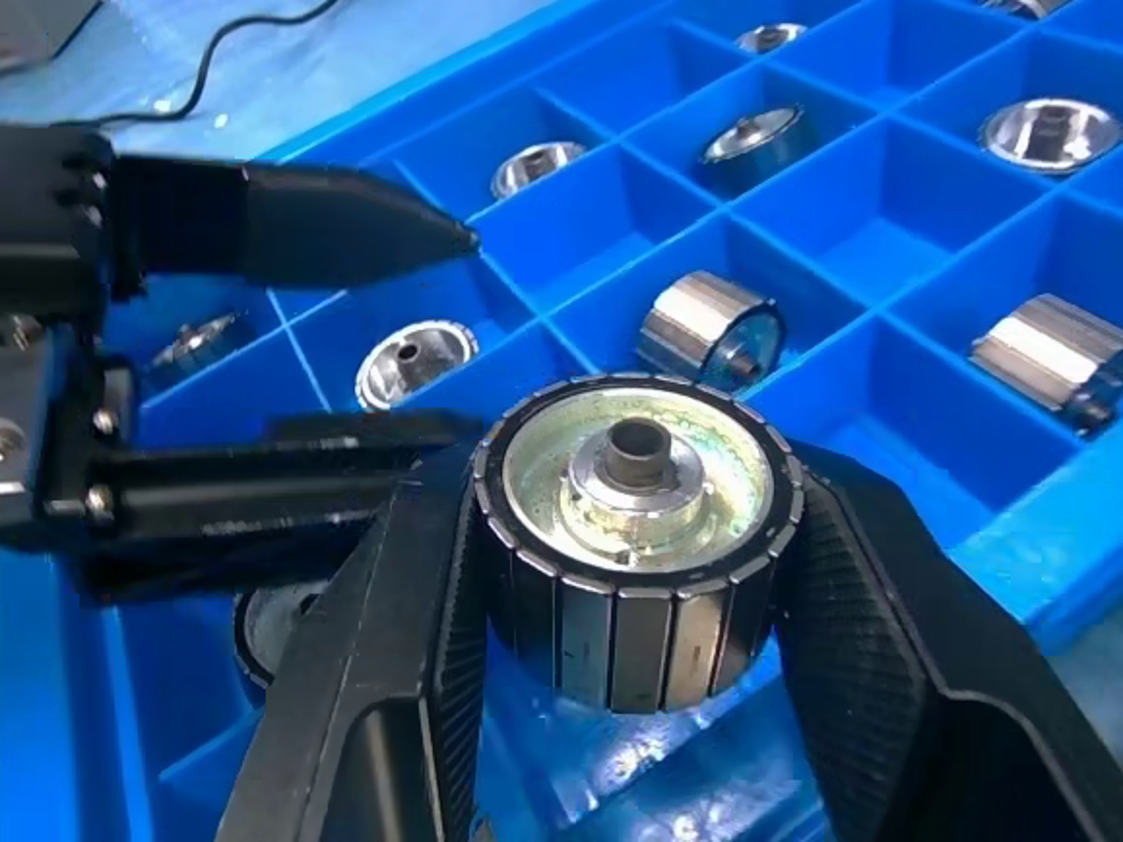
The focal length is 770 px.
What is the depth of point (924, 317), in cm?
17.0
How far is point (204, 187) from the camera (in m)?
0.141
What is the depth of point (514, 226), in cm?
22.2
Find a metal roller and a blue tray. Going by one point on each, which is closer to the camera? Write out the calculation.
Metal roller: pixel (1073, 361), depth ≈ 14.7 cm
Blue tray: pixel (897, 241), depth ≈ 21.9 cm
Compare the depths: 14.7 < 21.9
Closer to the camera: metal roller
